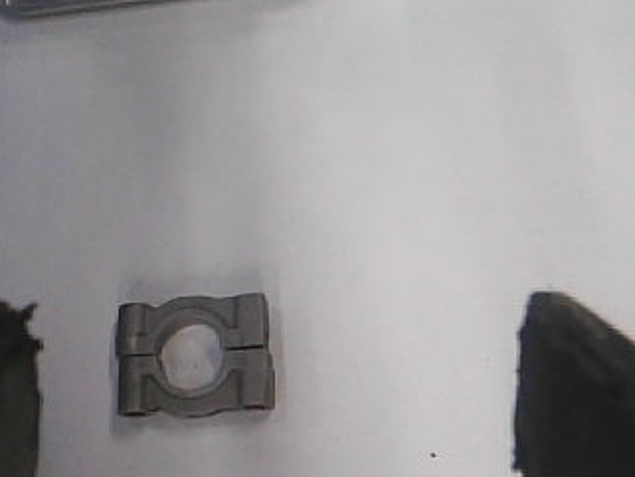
Please tell me the depth of pixel (529, 95) as seen from the camera. Use cm. Leave out the unit.
36.9
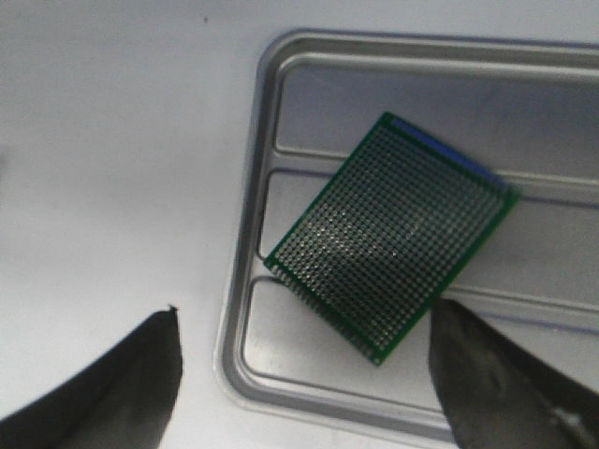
Please tell me the depth of pixel (534, 244) as seen from the camera. Use cm. Leave out the unit.
16.8
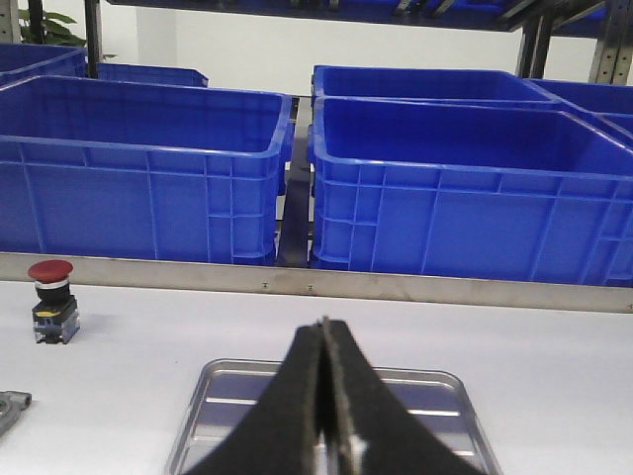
Please tell me the depth of pixel (456, 411) as seen from the camera. Use cm. Leave out the unit.
40.9
